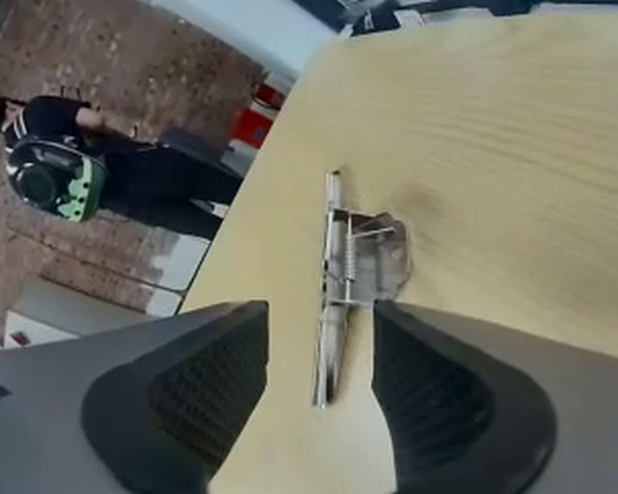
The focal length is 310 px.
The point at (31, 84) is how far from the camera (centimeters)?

165.8

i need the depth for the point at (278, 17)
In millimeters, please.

1089

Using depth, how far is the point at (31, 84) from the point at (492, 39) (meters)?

2.880

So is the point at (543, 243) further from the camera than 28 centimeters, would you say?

No

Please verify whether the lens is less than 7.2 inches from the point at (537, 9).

No

